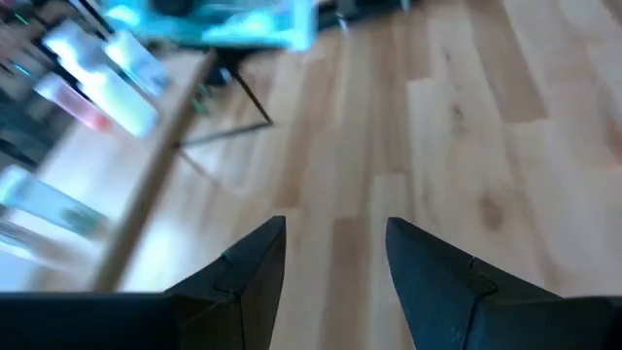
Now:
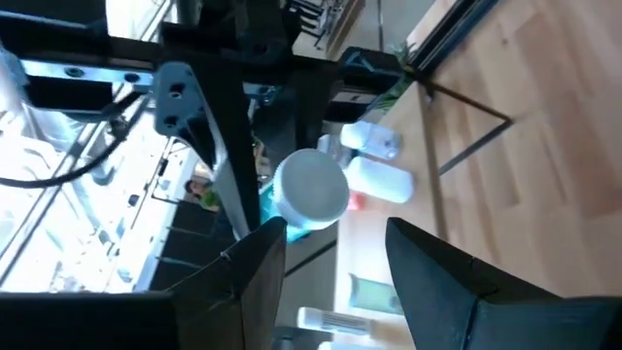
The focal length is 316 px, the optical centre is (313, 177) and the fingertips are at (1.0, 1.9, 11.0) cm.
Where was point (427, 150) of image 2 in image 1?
[182, 101]
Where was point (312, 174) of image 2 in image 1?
out of view
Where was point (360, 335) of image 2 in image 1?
[11, 245]
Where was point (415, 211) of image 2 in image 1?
[143, 147]
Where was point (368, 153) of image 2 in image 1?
[133, 80]
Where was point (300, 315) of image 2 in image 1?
out of view
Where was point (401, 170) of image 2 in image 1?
[152, 108]
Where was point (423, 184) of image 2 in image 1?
[161, 126]
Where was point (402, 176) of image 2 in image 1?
[148, 112]
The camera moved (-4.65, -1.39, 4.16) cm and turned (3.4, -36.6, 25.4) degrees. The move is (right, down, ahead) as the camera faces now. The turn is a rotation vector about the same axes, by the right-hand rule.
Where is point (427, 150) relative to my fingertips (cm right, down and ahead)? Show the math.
In image 1: (182, 101)
Lens distortion: small
Corrected for the turn = (182, 101) rotated by (-3.4, 36.6, -25.4) degrees = (372, 140)
Disparity in x = 372 - 427 = -55 px
Pixels from centre = 372 - 313 = 59 px
Depth = (focal length * move right - pixels from centre * move ahead) / disparity = (316 * (-4.65) - 59 * 4.16) / (-55) = (-1469.4 - 245.44) / (-55) = -1714.84 / (-55) = 31.2 cm
Right of the camera = (x - centre x) * depth / focal length = (427 - 313) * 31.2 / 316 = 11.3 cm
Down from the camera = (y - centre y) * depth / focal length = (150 - 177) * 31.2 / 316 = -2.7 cm
From the fingertips = (right, down, depth) - fingertips = (11.3, -2.7, 31.2) - (1.0, 1.9, 11.0) = (10.3, -4.6, 20.2) cm
If I closed now, would that point be between the fingertips? no
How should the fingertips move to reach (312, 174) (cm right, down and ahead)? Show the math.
In image 1: out of view, so can't triangulate
Depth ≈ 11.1 cm
Right of the camera = (x - centre x) * depth / focal length = (312 - 313) * 11.1 / 316 = 0.0 cm
Down from the camera = (y - centre y) * depth / focal length = (174 - 177) * 11.1 / 316 = -0.1 cm
From the fingertips = (right, down, depth) - fingertips = (0.0, -0.1, 11.1) - (1.0, 1.9, 11.0) = (-1.0, -2.0, 0.1) cm
If I closed now, would that point be between the fingertips? no
